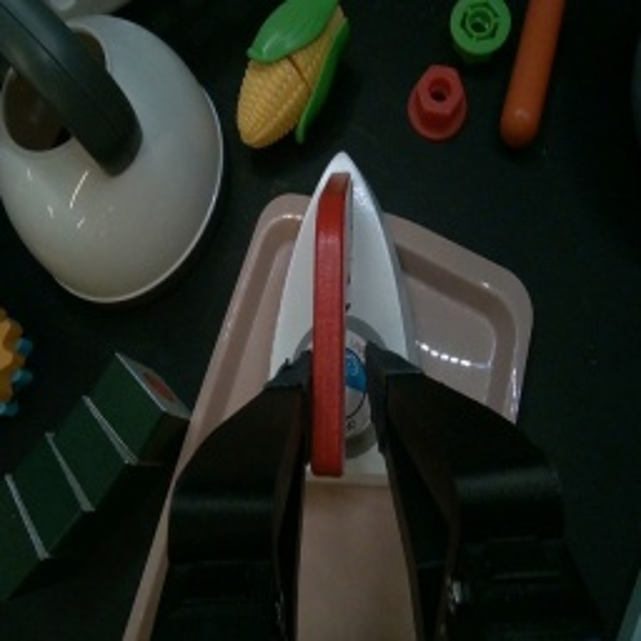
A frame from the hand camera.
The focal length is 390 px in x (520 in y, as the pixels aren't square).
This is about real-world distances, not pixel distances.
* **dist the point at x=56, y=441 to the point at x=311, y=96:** 18 cm
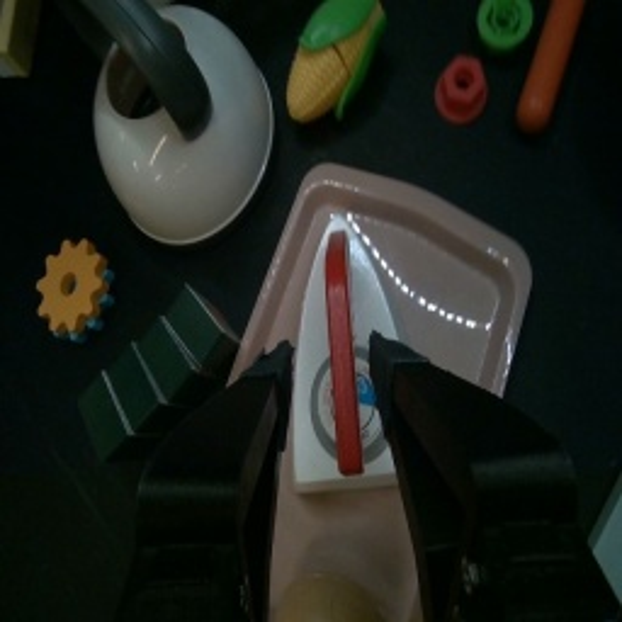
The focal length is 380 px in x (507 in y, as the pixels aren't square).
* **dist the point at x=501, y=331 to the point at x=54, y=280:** 30 cm
